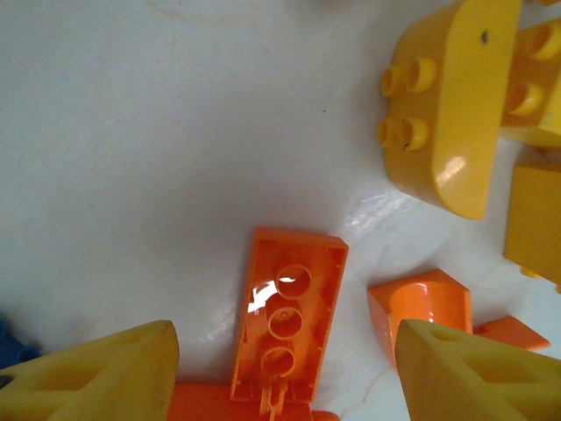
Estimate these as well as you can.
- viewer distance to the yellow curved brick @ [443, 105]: 0.090 m
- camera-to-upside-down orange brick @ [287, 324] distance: 0.124 m
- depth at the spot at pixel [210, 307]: 0.128 m
